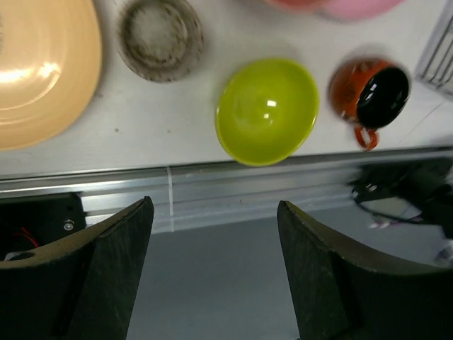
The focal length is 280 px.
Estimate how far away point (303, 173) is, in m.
0.409
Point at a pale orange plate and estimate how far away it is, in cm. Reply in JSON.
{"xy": [51, 49], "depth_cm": 23.8}
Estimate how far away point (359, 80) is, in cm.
29.8
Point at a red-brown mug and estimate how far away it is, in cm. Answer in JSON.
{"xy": [364, 81], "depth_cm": 29.4}
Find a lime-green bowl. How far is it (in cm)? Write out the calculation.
Pixel: (267, 108)
Edge pixels: (267, 59), (267, 164)
Span in the image = 164 - 59 = 105 px
Real span ≈ 11.0 cm
Depth = focal length * real span / span in the image = 280 * 11.0 / 105 = 29.3 cm
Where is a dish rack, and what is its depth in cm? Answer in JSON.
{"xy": [434, 70], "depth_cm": 38.6}
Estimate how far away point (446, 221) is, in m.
0.380
